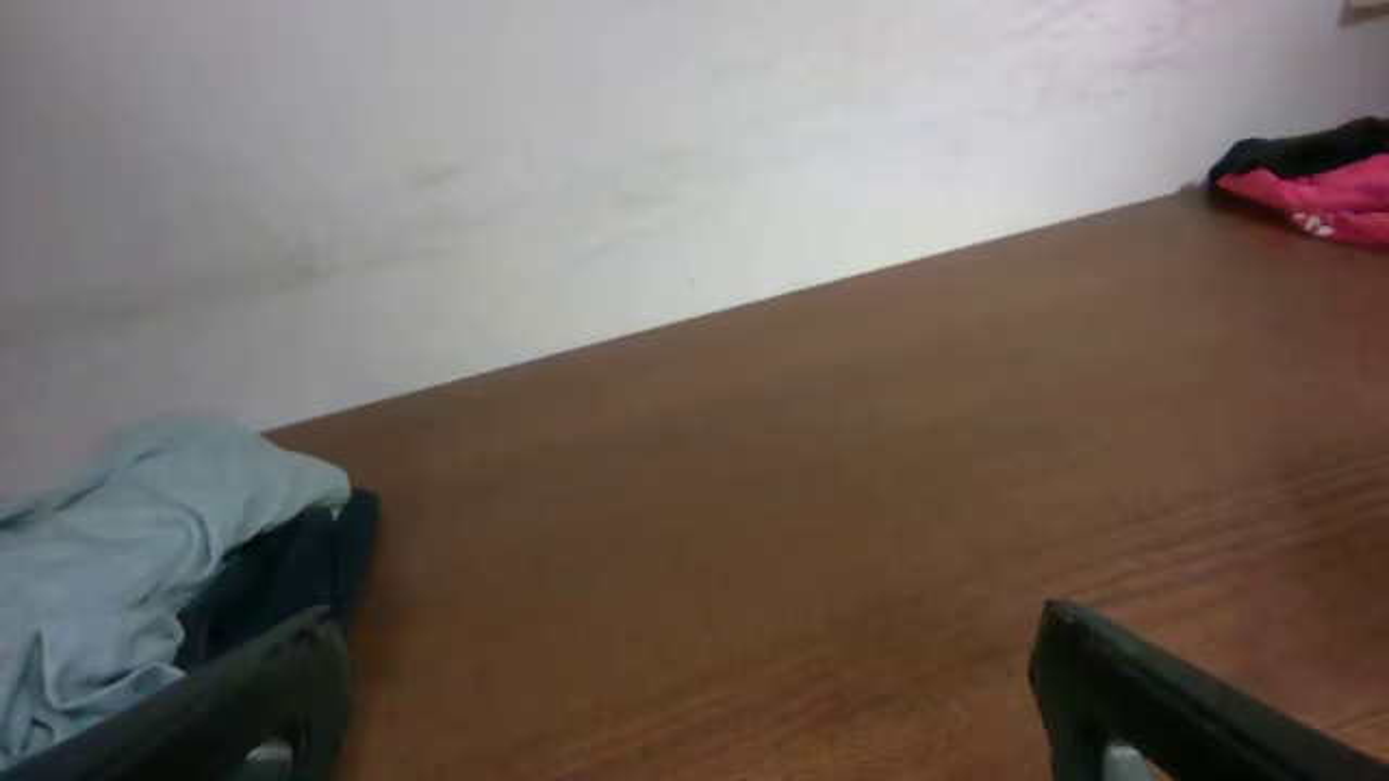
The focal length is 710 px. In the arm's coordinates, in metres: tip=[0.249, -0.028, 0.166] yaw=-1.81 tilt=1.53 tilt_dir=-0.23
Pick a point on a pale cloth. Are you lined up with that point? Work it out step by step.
Pale cloth: pixel (109, 565)
Going straight down, the gripper lands: below the image
Gap right in the image ~ -0.273 m
Gap up in the image ~ 0.160 m
Image right, in the arm's axes = (cos(yaw), sin(yaw)) = (cos(-1.81), sin(-1.81)) = (-0.237, -0.972)
Image up, in the arm's axes = (-sin(yaw), cos(yaw)) = (0.972, -0.237)
Move = gap right * image right + gap up * image up = -0.273 * (-0.237, -0.972) + 0.160 * (0.972, -0.237) = (0.220, 0.227) m
Goal = tip + move = (0.249, -0.028) + (0.220, 0.227) = (0.469, 0.199) m
Length of the move = sqrt(0.220**2 + 0.227**2) = 0.316 m
Lined up (within 0.02 m)? 0.316 >= 0.02, so no
